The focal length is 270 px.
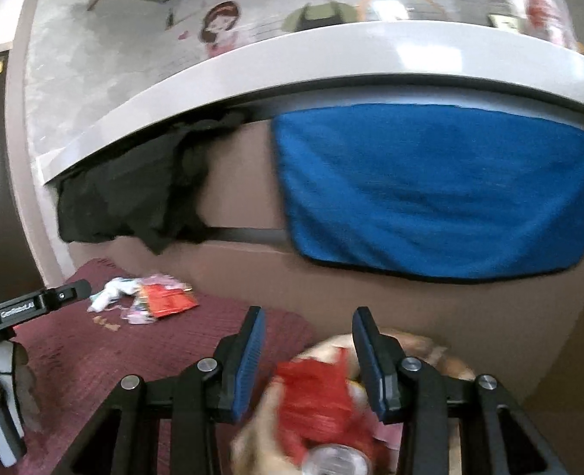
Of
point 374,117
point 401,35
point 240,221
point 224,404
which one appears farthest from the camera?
point 240,221

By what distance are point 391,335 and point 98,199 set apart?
0.586 meters

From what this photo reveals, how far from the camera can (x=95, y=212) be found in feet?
1.557

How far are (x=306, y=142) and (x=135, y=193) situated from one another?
26.7cm

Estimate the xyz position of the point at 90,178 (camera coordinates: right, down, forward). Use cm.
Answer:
(-42.9, -12.8, 43.6)

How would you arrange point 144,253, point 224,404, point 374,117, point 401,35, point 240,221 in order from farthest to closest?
point 144,253 → point 240,221 → point 374,117 → point 401,35 → point 224,404

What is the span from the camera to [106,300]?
40.7 cm

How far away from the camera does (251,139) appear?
279 millimetres

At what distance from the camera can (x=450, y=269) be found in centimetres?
23.2

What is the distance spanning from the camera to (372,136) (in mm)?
219

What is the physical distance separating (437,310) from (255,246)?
24.3 centimetres

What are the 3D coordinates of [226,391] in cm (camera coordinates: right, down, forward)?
(-2.0, 4.5, 6.7)

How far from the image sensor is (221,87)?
242 millimetres

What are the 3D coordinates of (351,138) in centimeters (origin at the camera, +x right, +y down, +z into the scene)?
(5.4, -9.1, 22.8)

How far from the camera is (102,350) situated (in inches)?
12.07

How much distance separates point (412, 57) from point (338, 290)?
0.264 m

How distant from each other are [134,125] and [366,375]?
405 mm

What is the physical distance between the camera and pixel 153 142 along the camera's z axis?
1.049ft

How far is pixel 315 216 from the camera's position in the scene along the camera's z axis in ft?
0.875

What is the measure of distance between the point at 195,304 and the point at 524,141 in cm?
47.2

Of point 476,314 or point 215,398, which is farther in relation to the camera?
point 476,314

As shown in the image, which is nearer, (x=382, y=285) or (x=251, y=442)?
(x=251, y=442)

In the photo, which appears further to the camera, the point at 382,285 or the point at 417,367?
the point at 382,285
